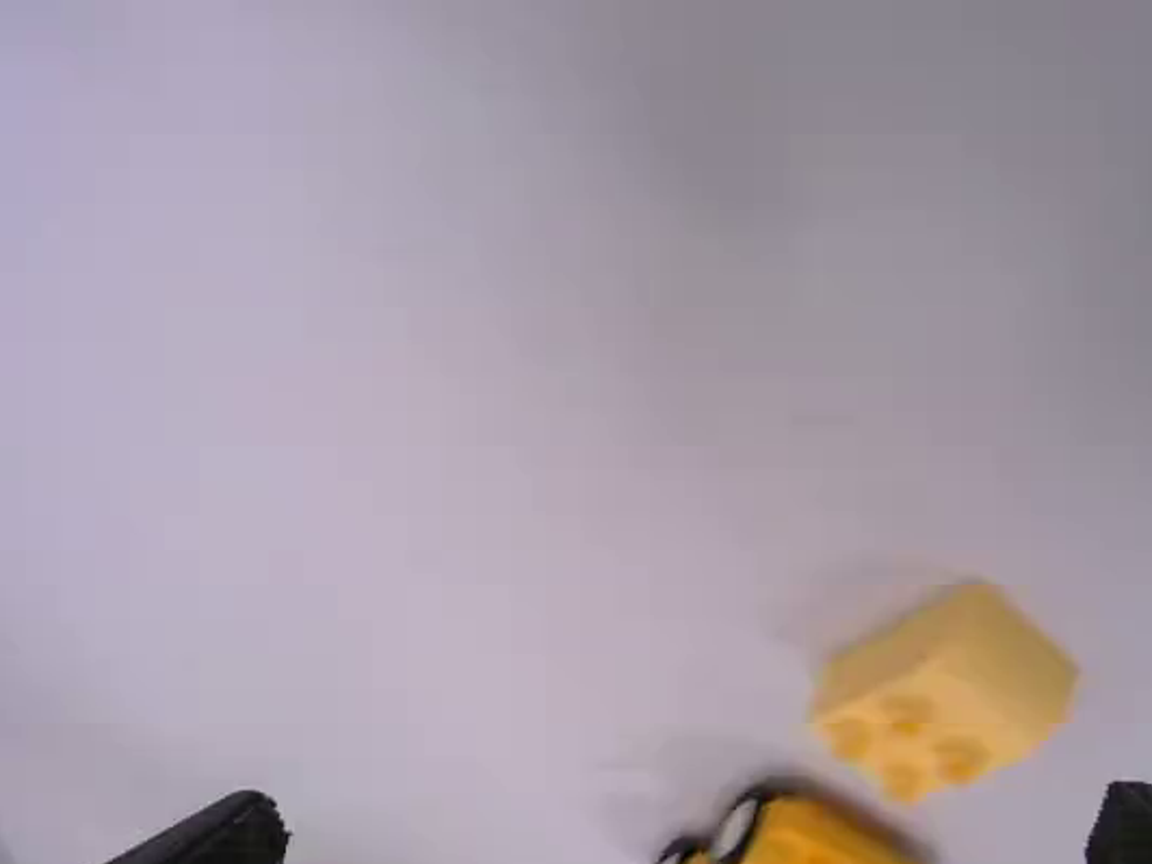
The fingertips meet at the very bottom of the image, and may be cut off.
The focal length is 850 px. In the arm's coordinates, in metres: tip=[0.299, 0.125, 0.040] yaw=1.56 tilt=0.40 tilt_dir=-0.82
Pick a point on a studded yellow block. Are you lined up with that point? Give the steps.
Studded yellow block: at (945, 691)
Spot straight below the gripper: (824, 426)
Offset right in the picture ≈ 0.030 m
Offset up in the picture ≈ -0.042 m
Picture right, in the arm's axes = (cos(yaw), sin(yaw)) = (cos(1.56), sin(1.56)) = (0.011, 1.000)
Picture up, in the arm's axes = (-sin(yaw), cos(yaw)) = (-1.000, 0.011)
Move = offset right · picture right + offset up · picture up = 0.030 · (0.011, 1.000) + (-0.042) · (-1.000, 0.011) = (0.042, 0.030) m
Target = tip + move = (0.299, 0.125) + (0.042, 0.030) = (0.341, 0.155) m
Distance to move = √(0.042² + 0.030²) = 0.052 m
Lined up (within 0.02 m)? 0.052 ≥ 0.02, so no
